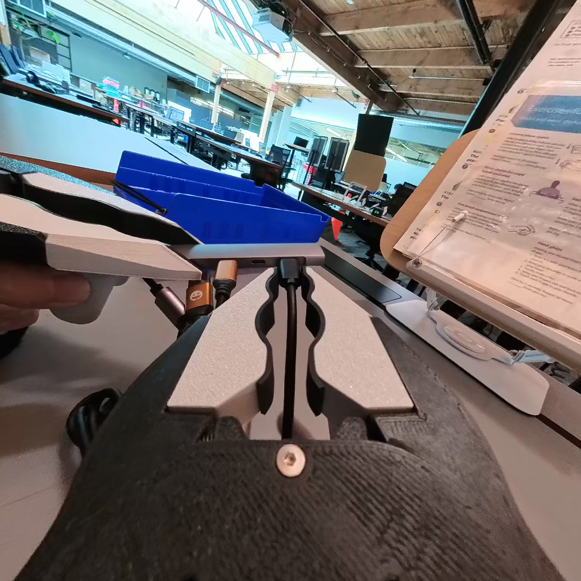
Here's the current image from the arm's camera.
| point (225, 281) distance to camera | 5.2 inches |
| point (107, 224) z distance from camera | 5.7 inches |
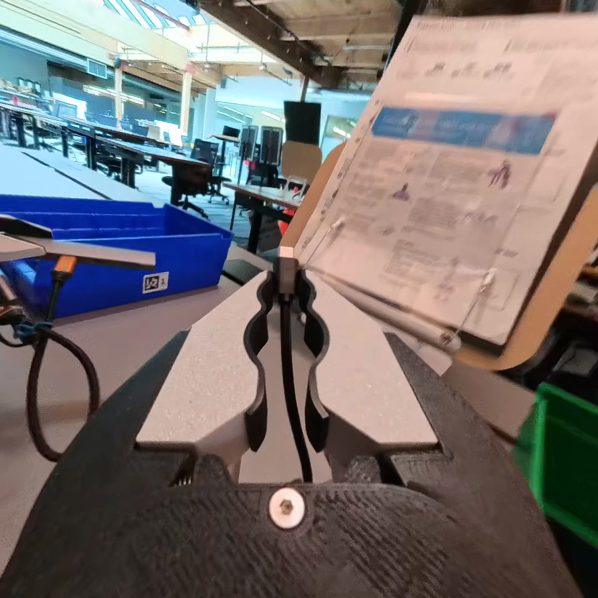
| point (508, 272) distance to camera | 13.3 inches |
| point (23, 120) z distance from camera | 168.8 inches |
